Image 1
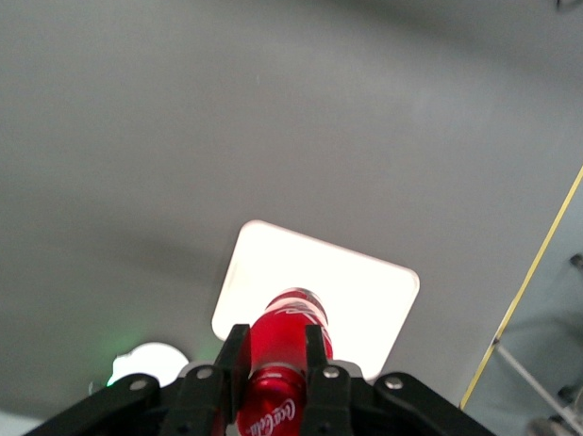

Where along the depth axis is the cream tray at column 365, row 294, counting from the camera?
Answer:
73.4 centimeters.
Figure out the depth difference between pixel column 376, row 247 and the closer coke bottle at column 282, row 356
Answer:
55.7 centimeters.
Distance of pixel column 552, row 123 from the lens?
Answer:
65.9 centimeters.
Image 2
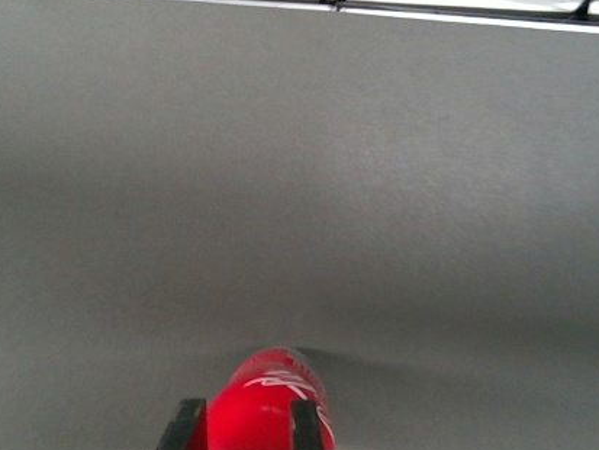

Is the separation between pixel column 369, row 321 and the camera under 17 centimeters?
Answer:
No.
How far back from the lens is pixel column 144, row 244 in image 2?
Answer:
32.8 centimeters.
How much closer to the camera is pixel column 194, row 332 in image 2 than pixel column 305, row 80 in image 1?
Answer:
30.8 centimeters.
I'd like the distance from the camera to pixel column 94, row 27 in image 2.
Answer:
33.5 centimeters.
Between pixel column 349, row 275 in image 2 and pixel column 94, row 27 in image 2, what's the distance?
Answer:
21.5 centimeters.
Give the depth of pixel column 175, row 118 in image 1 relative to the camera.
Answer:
64.7 centimeters.
